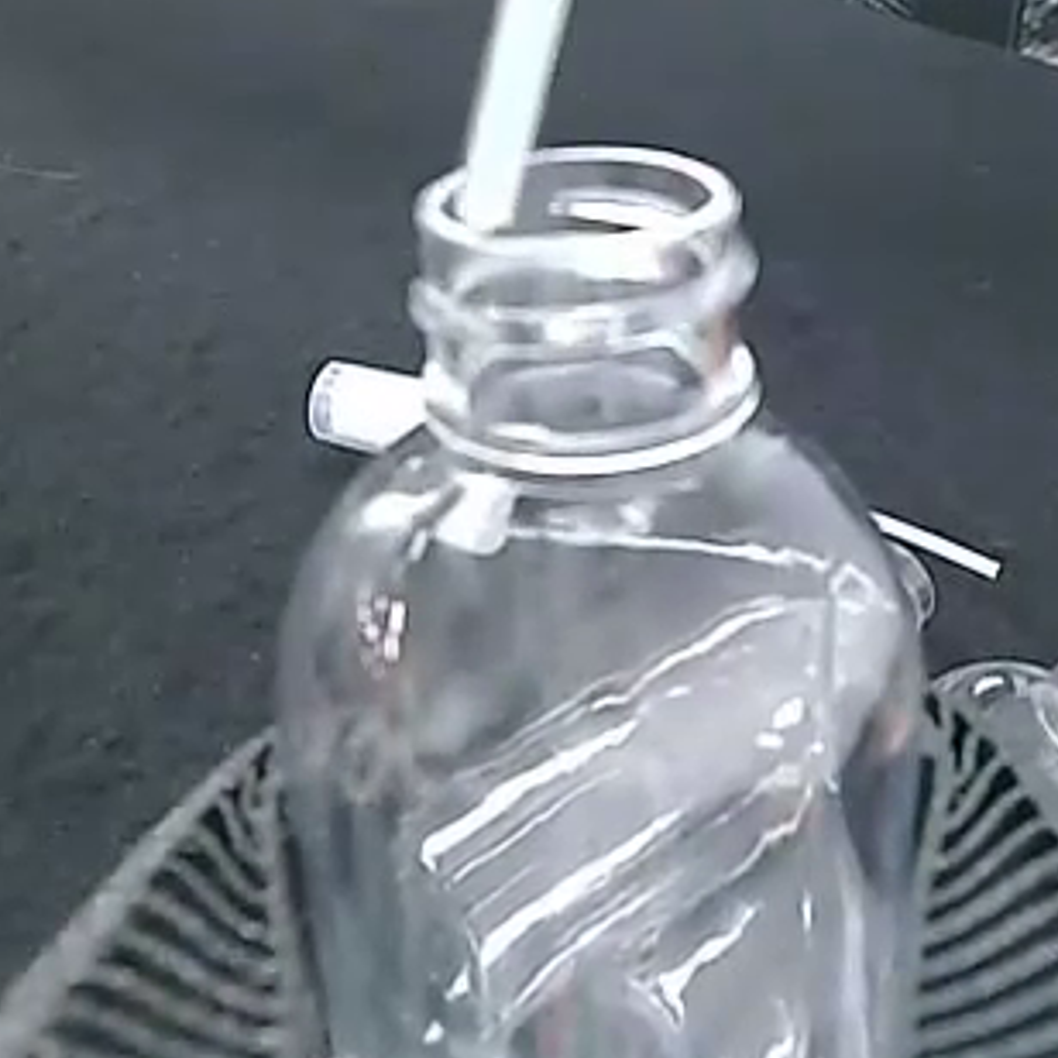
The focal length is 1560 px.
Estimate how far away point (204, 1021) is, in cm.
11.4
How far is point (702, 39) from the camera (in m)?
0.550
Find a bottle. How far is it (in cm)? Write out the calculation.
Location: (602, 647)
Opposite edges: (283, 726), (918, 726)
Size in pixels = 918 - 283 = 635 px
Physical size ≈ 5.5 cm
Depth = focal length * physical size / size in pixels = 1560 * 5.5 / 635 = 13.5 cm
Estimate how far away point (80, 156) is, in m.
0.480
